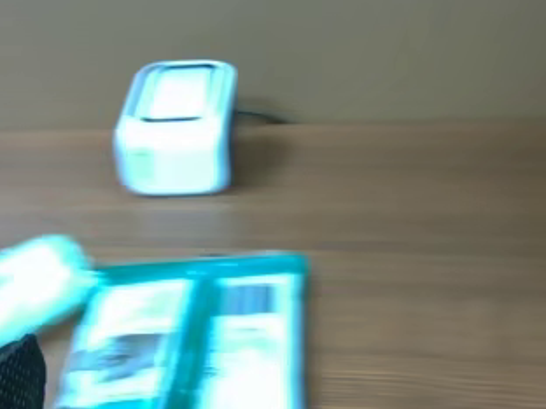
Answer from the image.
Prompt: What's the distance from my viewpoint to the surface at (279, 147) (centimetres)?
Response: 58.3 cm

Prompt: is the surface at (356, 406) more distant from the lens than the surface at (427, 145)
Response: no

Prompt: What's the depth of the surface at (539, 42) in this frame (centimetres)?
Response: 54.5 cm

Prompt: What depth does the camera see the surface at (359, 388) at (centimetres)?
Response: 31.4 cm

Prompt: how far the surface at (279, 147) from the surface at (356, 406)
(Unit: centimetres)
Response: 32.6 cm

